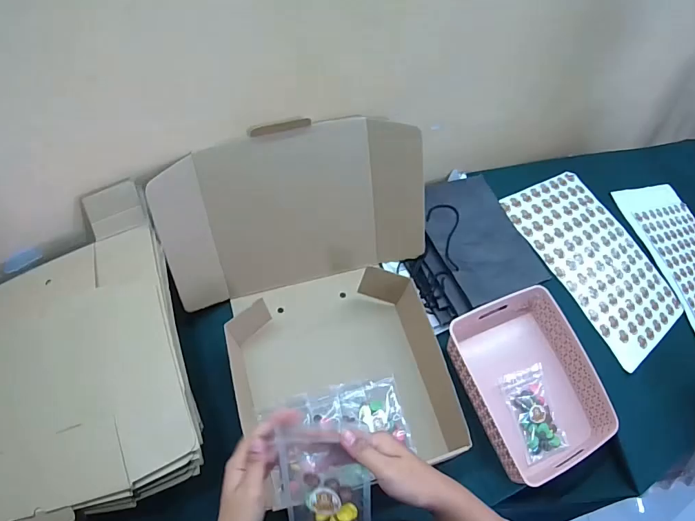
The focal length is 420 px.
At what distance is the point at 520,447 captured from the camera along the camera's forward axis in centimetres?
62.9

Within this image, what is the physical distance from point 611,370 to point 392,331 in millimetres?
461

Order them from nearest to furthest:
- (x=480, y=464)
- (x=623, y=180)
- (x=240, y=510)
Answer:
(x=240, y=510)
(x=480, y=464)
(x=623, y=180)

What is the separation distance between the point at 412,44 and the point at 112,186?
0.589m

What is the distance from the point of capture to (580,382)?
2.275 ft

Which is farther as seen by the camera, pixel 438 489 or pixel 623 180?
pixel 623 180

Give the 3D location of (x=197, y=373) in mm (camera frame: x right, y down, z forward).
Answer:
(-264, 195, 693)

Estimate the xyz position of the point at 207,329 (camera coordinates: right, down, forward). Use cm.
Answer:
(-25.8, 12.4, 74.0)

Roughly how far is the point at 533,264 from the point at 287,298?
1.675 feet

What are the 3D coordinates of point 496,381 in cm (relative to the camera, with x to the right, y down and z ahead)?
(26.8, 20.9, 70.1)

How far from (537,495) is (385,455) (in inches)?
23.39

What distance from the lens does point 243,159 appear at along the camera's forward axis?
680mm

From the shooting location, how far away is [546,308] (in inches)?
29.52

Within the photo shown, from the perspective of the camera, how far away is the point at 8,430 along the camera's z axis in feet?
1.303

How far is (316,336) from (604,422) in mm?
573

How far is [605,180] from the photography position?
1.027m

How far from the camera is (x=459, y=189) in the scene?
3.046 feet

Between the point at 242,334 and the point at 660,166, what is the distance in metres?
1.375

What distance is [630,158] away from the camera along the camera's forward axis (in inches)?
42.88

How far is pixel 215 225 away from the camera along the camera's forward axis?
714 mm

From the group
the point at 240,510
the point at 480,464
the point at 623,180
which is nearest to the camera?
the point at 240,510
